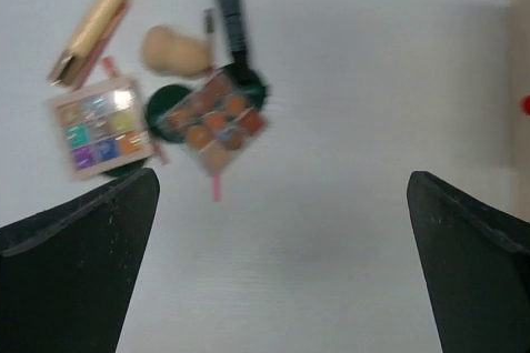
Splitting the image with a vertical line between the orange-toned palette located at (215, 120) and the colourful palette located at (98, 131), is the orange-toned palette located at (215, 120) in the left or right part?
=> right
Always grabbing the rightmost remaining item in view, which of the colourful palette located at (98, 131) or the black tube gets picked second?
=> the colourful palette
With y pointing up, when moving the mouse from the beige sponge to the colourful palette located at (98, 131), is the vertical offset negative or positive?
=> negative
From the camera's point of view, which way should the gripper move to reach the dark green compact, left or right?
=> left
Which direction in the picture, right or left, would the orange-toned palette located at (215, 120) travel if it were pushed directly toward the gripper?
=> right
